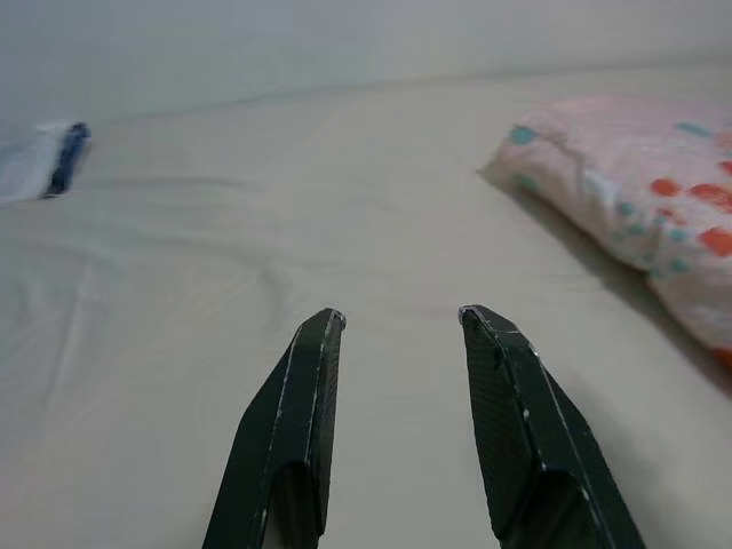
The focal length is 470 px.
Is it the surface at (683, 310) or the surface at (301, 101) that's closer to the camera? The surface at (683, 310)
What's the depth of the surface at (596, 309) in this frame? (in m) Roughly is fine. About 0.47m
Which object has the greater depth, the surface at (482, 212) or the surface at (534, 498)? The surface at (482, 212)
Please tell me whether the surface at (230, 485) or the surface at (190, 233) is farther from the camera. The surface at (190, 233)
